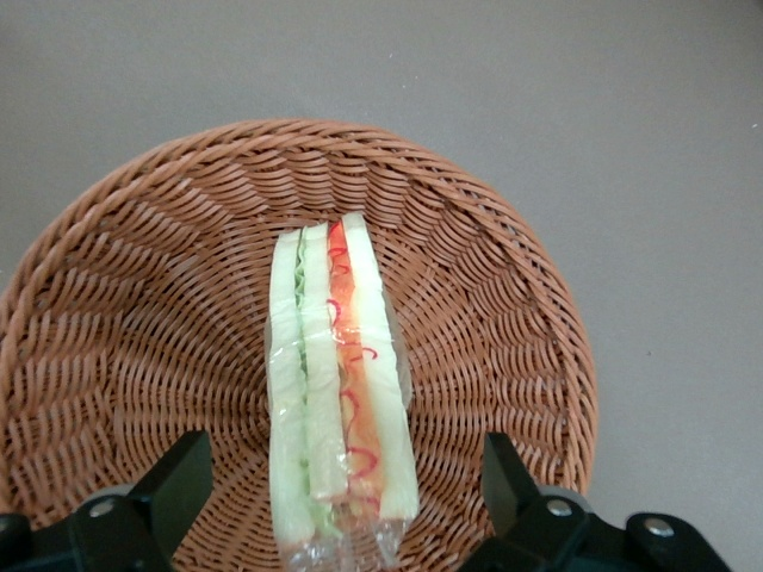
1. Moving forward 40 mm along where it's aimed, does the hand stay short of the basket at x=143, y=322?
Yep
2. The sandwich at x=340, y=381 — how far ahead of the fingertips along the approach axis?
6 mm
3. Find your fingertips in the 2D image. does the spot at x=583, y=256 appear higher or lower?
Higher
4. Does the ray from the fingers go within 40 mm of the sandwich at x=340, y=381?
Yep
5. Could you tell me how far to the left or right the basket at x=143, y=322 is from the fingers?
Left by 119 mm
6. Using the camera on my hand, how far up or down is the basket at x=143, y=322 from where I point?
Up by 21 mm
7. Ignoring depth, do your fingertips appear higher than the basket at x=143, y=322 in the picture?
Nope
